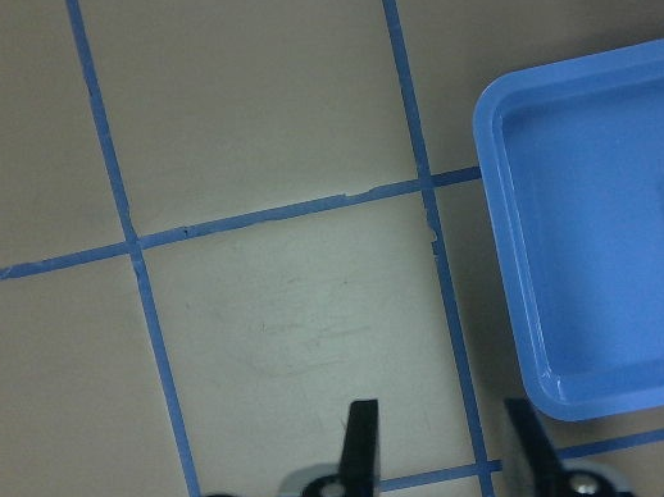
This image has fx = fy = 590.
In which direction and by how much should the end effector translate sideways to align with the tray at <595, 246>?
right: 14.3 cm

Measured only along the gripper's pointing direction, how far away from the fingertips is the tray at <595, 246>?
approximately 30.8 cm

